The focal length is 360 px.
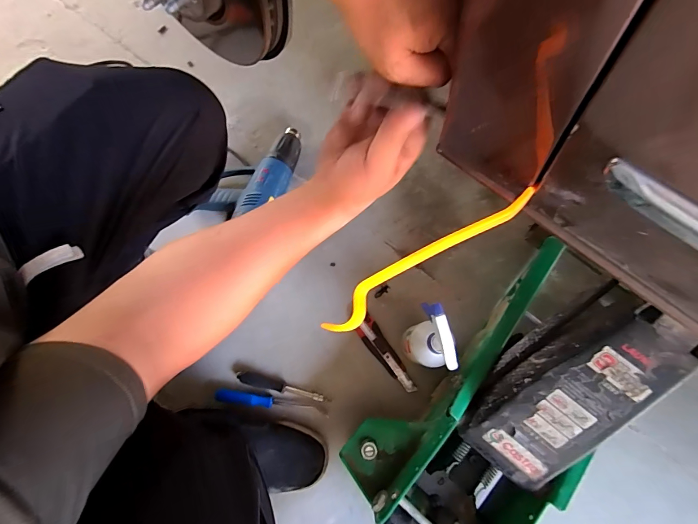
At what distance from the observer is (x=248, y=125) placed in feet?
2.697

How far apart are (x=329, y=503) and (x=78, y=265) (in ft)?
1.789

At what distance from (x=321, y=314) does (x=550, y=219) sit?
48.4 cm

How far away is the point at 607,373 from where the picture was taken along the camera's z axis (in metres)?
0.424

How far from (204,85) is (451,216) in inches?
20.09

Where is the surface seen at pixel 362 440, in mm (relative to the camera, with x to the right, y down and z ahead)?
(21, 284, 567)

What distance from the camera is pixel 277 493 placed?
1.981 feet

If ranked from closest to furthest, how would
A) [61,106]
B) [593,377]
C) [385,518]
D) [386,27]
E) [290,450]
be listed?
[386,27]
[61,106]
[593,377]
[385,518]
[290,450]

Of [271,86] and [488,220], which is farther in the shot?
[271,86]

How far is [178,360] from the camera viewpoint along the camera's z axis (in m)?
0.317

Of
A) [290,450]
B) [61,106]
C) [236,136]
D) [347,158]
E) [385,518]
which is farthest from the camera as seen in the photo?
[236,136]

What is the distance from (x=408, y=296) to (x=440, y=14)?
1.816 ft

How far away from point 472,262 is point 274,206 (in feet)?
1.621

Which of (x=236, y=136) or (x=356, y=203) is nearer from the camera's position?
(x=356, y=203)

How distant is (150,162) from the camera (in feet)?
1.447

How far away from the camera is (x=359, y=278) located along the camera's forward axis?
2.385 ft

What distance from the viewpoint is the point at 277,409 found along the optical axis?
65.0 cm

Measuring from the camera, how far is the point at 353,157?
333 mm

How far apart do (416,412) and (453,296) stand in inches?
9.16

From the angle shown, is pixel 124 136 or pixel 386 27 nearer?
pixel 386 27

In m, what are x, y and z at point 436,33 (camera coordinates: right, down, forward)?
(0.057, -0.148, 0.231)

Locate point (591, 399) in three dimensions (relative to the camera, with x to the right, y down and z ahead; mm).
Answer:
(299, 169, 439)

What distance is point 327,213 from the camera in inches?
13.91
